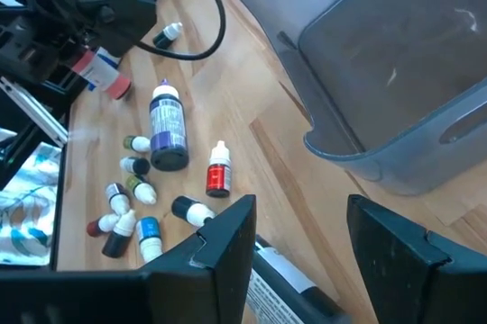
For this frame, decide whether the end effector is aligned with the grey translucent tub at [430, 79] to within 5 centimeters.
No.
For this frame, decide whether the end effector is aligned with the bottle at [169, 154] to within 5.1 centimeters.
No.
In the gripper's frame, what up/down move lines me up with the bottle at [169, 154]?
Down 1.3 inches.
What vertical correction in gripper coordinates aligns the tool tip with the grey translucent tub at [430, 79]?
Up 1.6 inches.
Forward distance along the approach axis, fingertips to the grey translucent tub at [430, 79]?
3.5 inches.
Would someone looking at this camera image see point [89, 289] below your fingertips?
Yes.
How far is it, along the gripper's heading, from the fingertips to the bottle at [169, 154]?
6.2 inches.
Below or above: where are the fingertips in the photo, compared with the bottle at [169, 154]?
Below.
